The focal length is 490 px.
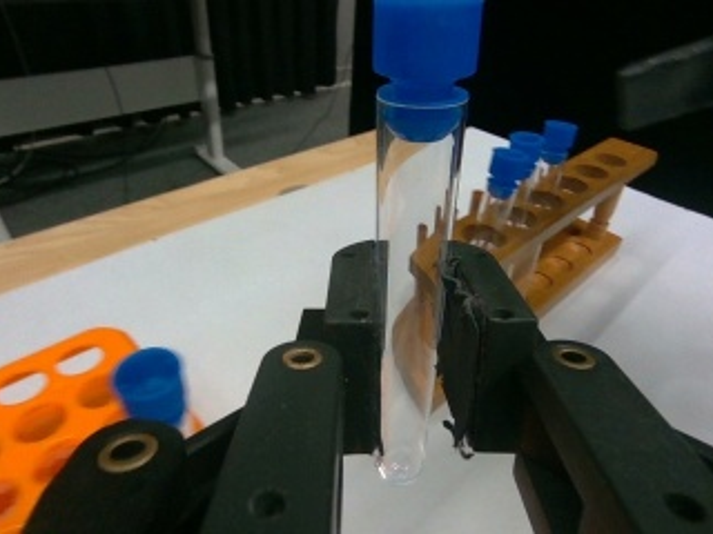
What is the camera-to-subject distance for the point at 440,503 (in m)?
0.21

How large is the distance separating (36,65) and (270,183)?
1606 millimetres

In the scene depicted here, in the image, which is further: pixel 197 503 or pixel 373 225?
pixel 373 225

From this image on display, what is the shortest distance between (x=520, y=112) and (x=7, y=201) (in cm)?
158.0

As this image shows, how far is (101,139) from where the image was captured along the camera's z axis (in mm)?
1987

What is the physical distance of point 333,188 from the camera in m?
0.45

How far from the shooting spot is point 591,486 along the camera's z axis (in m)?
0.05

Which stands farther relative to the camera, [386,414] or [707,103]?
[707,103]

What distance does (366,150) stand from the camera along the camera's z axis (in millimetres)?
566

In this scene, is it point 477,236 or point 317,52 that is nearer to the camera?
point 477,236

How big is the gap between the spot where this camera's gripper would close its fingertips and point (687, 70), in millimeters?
166

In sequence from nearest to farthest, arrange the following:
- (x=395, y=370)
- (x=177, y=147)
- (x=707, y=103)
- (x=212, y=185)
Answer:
(x=395, y=370) → (x=707, y=103) → (x=212, y=185) → (x=177, y=147)

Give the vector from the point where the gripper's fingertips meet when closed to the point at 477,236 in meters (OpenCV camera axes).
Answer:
(0.047, -0.022, 0.119)

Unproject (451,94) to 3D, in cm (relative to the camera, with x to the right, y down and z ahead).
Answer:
(1.2, -2.2, 6.1)

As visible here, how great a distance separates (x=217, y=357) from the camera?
0.899 ft

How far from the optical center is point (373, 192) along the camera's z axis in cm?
44.2

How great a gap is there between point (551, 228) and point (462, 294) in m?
0.18

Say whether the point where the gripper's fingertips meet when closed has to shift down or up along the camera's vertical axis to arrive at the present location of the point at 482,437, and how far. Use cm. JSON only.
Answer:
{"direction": "down", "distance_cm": 2.1}

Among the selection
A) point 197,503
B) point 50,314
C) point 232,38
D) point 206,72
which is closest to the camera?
point 197,503

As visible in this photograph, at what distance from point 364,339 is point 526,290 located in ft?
0.83

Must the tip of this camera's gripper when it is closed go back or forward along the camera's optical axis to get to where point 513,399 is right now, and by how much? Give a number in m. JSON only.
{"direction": "back", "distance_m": 0.036}

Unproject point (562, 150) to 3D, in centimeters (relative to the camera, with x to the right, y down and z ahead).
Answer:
(10.8, -6.1, 25.1)

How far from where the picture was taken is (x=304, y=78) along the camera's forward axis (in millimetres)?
2506

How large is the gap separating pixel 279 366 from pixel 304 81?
264.2cm

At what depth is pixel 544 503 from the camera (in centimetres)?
6.7

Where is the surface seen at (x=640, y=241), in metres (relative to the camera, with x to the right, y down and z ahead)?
(0.238, -0.021, 0.400)
